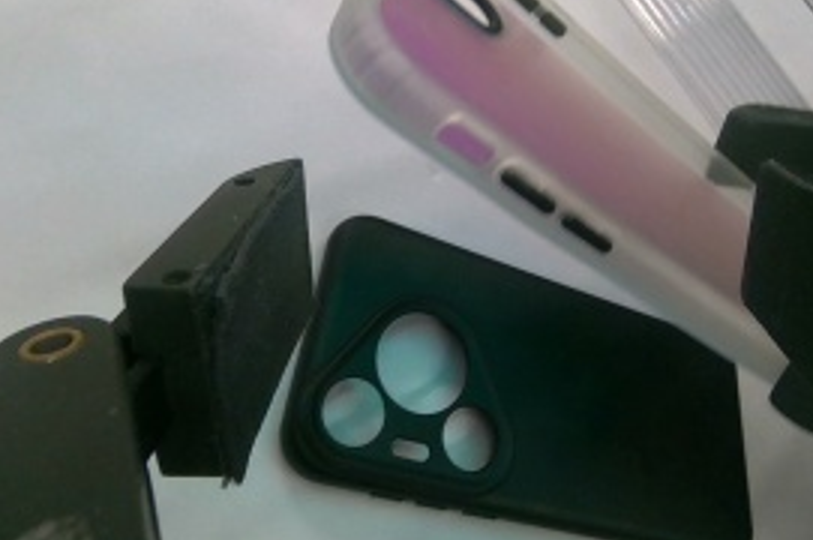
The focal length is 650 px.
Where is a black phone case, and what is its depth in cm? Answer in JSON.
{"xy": [601, 394], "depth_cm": 21.4}
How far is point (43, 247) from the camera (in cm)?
16.5
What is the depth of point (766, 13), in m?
0.403
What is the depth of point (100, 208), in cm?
17.5
